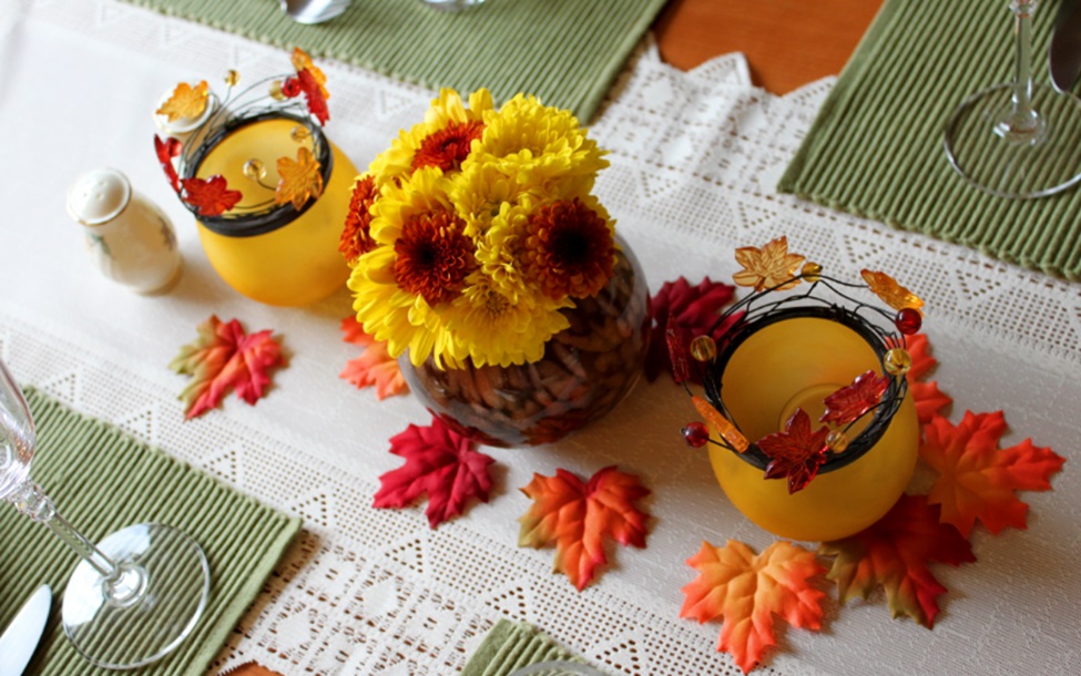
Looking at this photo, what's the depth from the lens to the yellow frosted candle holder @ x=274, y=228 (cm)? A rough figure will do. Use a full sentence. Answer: In camera coordinates, the yellow frosted candle holder @ x=274, y=228 has a depth of 97cm.
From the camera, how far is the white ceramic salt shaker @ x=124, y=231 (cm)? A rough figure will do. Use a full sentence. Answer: The estimated depth of the white ceramic salt shaker @ x=124, y=231 from the camera is 103cm.
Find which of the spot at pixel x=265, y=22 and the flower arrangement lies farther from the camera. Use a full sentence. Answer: Measured from the camera, the farther of the spot at pixel x=265, y=22 and the flower arrangement is the spot at pixel x=265, y=22.
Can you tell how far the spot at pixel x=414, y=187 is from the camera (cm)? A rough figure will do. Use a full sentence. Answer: From where the picture was taken, the spot at pixel x=414, y=187 is about 83cm away.
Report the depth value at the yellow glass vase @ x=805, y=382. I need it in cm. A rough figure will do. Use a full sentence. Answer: The image puts the yellow glass vase @ x=805, y=382 at a depth of 90cm.
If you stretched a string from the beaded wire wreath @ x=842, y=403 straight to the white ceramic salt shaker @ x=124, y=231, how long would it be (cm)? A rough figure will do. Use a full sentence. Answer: Going straight from the beaded wire wreath @ x=842, y=403 to the white ceramic salt shaker @ x=124, y=231 covers 49cm.
